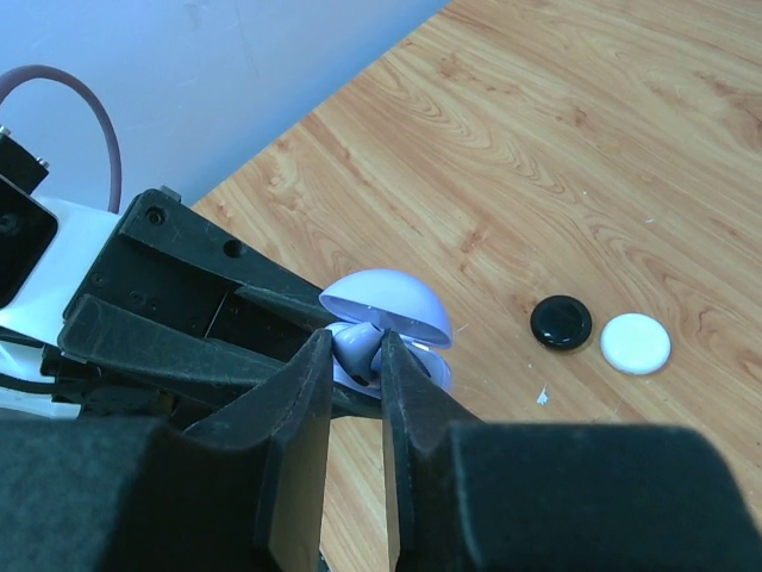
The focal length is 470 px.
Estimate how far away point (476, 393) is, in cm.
40.3
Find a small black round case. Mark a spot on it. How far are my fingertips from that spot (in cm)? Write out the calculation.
Where the fingertips would meet: pixel (357, 344), depth: about 14.9 cm
Small black round case: pixel (561, 322), depth: about 38.7 cm
Forward = object depth - fingertip depth = 38.7 - 14.9 = 23.8 cm
Right of the fingertips: about 16.0 cm
Down from the fingertips: about 1.3 cm
Distance = sqrt(forward^2 + right^2 + down^2) = sqrt(23.8^2 + 16.0^2 + 1.3^2) = 28.7 cm
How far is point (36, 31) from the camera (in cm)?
45.7
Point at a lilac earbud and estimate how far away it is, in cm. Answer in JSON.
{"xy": [357, 354], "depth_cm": 15.1}
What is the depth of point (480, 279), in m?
0.449
